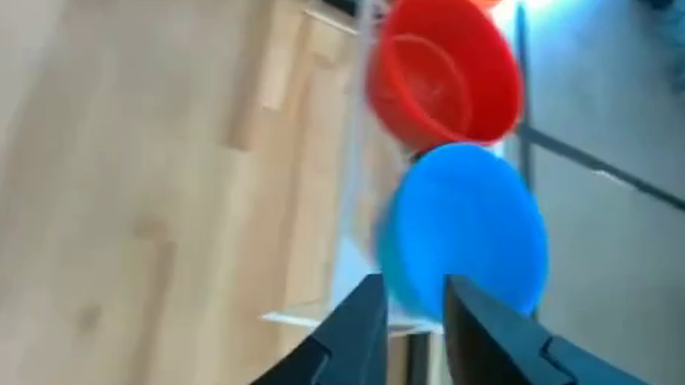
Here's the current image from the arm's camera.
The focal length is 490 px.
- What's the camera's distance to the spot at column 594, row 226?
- around 83.1 inches
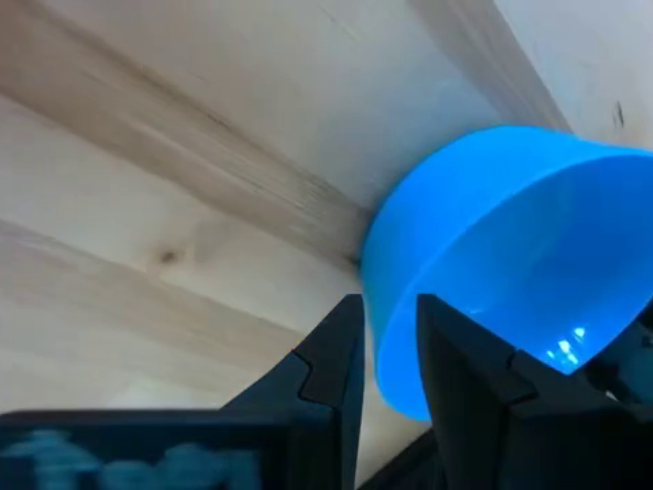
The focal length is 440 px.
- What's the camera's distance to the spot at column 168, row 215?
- around 5.3 inches
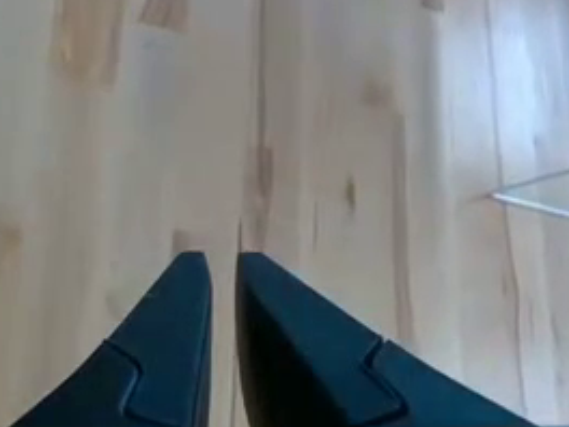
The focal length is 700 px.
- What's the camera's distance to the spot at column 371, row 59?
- around 20.7 inches
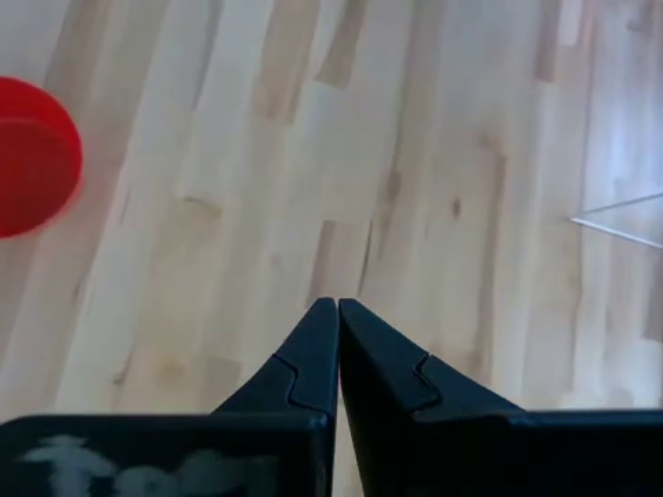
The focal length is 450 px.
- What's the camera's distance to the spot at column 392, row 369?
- around 2.8 inches
